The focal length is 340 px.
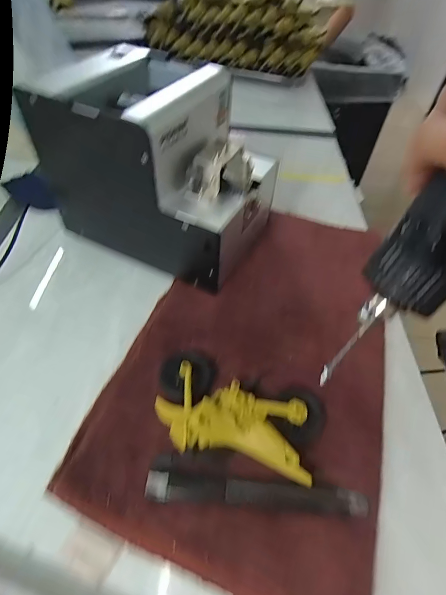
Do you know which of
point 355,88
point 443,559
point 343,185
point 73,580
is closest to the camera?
point 73,580

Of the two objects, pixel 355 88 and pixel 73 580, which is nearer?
pixel 73 580

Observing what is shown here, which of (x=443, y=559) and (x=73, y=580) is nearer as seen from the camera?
(x=73, y=580)

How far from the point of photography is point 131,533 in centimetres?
19.6

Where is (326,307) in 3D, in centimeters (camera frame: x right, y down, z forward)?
(9.3, 0.9, 30.8)

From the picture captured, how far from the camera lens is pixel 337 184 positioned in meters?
0.47

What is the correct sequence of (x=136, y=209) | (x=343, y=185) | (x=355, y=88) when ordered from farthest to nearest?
1. (x=355, y=88)
2. (x=343, y=185)
3. (x=136, y=209)

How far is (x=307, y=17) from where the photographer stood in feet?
2.17

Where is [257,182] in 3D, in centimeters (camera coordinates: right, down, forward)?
(3.1, -10.4, 30.8)

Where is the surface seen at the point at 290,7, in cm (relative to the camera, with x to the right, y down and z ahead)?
(12.9, -55.6, 65.2)

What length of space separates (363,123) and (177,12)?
32.12 inches

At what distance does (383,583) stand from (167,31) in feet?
2.79

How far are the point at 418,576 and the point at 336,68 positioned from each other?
1324mm

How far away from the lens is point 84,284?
321 mm

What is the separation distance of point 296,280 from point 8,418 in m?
0.26

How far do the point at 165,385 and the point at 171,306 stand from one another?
0.230 feet

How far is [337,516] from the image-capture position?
205 millimetres

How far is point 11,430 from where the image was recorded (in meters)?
0.23

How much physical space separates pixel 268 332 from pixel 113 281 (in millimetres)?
154

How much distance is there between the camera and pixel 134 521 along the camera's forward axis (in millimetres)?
198

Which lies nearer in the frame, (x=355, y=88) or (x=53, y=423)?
(x=53, y=423)

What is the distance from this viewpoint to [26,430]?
0.24 m

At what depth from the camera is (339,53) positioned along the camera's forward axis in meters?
1.36
